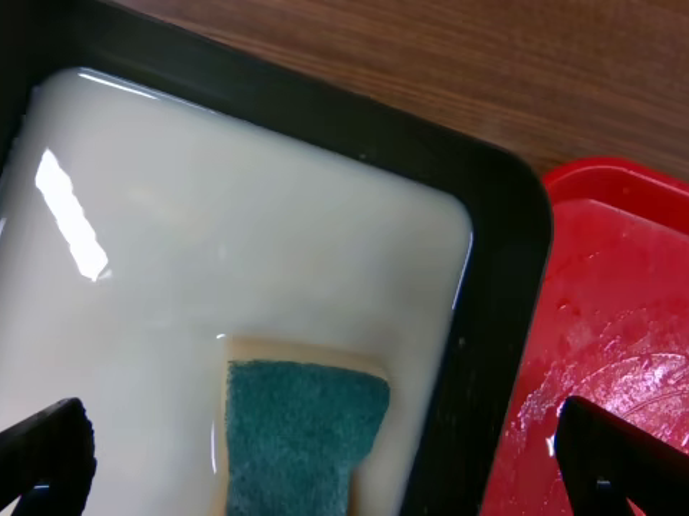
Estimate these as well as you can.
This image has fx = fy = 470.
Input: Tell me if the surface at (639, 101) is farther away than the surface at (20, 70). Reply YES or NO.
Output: YES
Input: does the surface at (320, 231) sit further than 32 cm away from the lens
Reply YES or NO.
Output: NO
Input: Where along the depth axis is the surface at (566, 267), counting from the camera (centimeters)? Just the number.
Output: 19.9
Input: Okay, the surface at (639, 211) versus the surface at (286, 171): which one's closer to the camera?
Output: surface at (286, 171)
